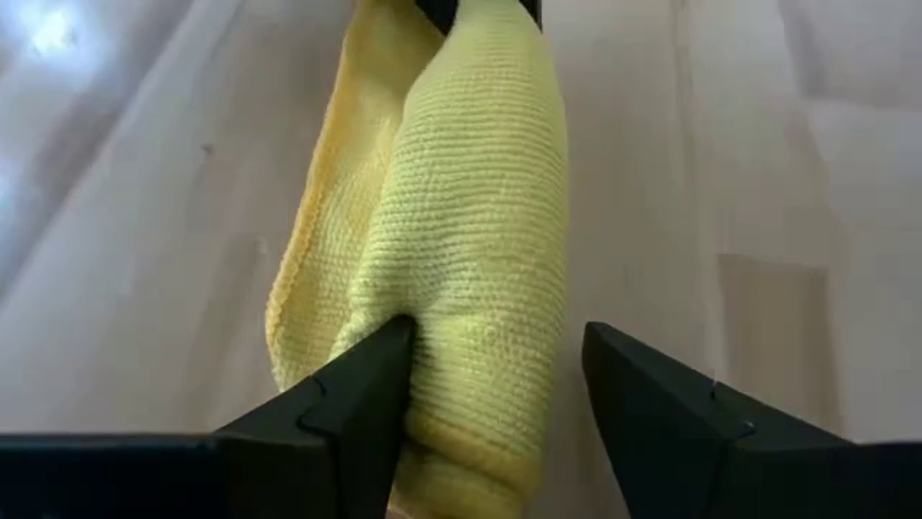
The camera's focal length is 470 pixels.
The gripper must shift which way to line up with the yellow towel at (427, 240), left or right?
Left!
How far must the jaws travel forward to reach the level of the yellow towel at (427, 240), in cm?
That'd be 0.6 centimetres.
